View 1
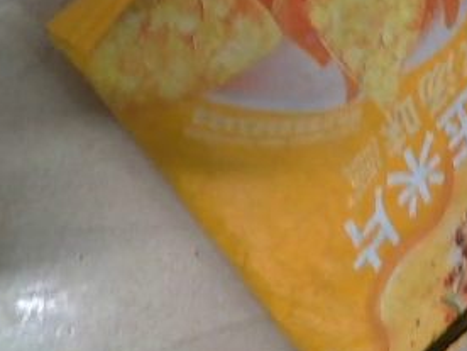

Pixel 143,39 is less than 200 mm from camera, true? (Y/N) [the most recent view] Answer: Y
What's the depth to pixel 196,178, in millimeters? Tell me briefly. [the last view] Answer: It's 117 mm away.
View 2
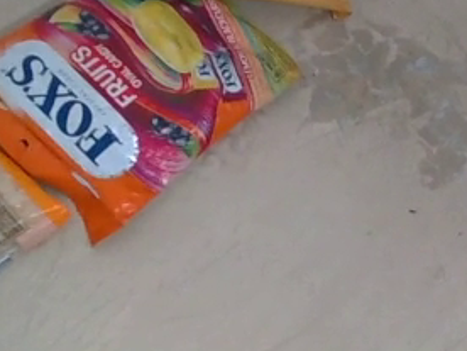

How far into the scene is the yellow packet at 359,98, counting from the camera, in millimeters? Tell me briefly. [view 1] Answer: It's about 129 mm away.
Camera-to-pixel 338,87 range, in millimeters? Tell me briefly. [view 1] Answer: It's roughly 124 mm from the lens.
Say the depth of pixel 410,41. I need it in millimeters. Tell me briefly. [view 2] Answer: 452 mm or so.
